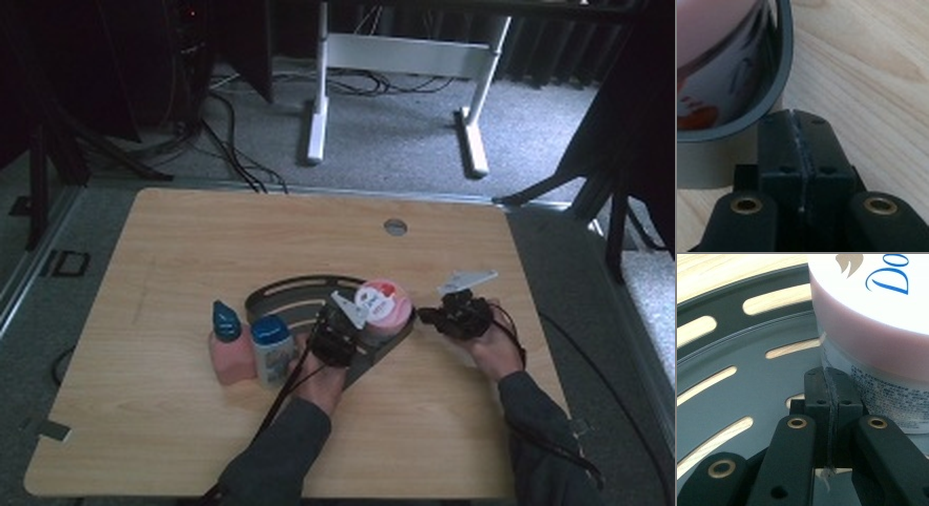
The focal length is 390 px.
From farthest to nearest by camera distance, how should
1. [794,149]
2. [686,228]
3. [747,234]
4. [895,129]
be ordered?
[895,129] > [686,228] > [794,149] > [747,234]

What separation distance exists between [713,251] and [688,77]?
0.04 metres

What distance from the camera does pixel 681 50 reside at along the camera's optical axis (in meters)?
0.08

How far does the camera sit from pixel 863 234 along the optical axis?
0.07 meters

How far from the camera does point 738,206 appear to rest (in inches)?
2.85

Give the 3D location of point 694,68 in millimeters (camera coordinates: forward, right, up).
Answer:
(88, -25, 13)

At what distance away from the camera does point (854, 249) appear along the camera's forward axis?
0.07 metres

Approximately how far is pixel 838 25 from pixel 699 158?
89mm

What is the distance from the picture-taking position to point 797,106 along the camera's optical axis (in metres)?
0.14

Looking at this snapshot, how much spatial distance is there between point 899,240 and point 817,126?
0.04m

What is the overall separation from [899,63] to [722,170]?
9.2cm

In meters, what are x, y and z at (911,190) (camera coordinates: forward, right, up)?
(0.136, 0.036, -0.022)

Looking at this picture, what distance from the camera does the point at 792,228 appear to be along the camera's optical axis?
78 mm

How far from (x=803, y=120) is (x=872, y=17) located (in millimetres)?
86

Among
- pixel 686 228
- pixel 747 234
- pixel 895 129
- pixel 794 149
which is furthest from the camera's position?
pixel 895 129

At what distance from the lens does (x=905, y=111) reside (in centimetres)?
14.8

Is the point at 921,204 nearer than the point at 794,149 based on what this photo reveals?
No

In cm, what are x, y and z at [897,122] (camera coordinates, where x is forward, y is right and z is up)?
(14.6, 3.4, 0.1)

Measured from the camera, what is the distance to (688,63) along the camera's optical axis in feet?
0.28

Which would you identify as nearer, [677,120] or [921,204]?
[677,120]

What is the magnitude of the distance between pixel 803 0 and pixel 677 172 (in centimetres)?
9.4

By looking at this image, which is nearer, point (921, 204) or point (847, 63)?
point (921, 204)

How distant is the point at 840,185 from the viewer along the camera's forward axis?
3.04 inches
